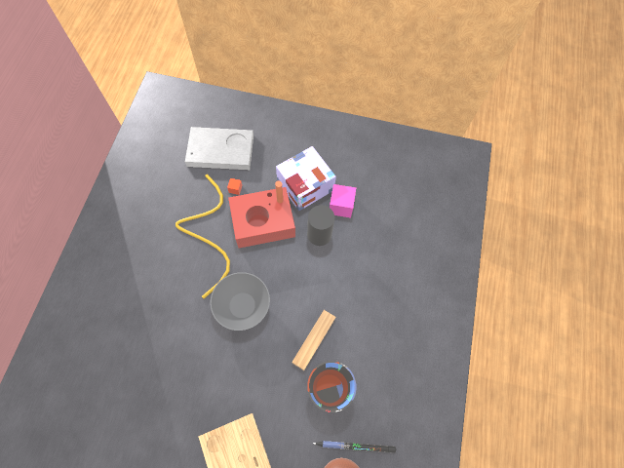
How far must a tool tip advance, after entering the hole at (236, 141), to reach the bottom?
0.5 cm
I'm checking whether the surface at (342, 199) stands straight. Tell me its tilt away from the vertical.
90°
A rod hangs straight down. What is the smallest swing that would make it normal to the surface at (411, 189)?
0°
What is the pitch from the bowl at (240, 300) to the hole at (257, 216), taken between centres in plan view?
15.7 cm
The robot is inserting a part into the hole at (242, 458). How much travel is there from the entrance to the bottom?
0.6 cm
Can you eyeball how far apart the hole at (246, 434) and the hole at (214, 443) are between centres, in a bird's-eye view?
5.1 cm
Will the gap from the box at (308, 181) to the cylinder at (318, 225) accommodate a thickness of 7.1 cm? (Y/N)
N
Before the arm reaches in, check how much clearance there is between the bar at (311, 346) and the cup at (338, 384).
2.4 cm
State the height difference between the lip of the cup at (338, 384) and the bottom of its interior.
5.9 cm
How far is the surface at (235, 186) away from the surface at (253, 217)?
7.0 cm
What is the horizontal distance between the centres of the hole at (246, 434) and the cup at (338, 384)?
15.0 cm
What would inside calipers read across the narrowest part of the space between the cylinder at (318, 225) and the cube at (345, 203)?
2.3 cm
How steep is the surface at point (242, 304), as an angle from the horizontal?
0°
